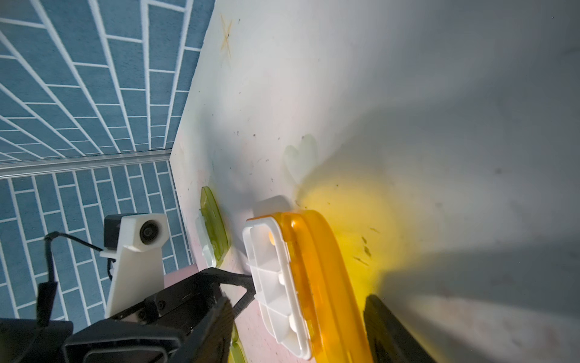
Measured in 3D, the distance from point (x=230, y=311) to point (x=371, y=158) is 0.091m.
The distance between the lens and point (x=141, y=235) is 0.167m.
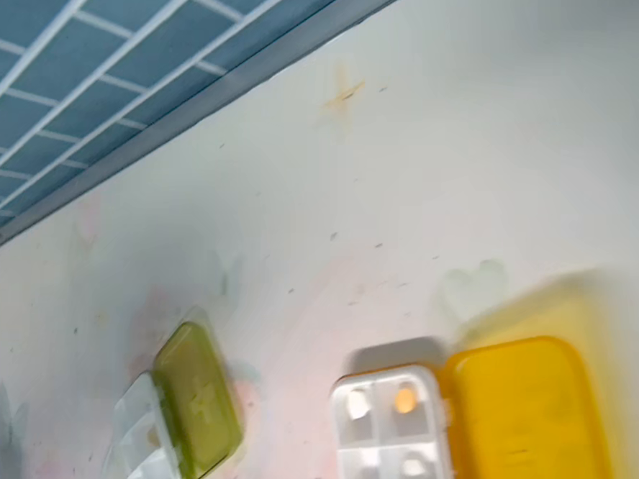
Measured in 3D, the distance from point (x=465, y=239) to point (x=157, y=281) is 0.284m.
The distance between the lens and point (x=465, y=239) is 0.231m.
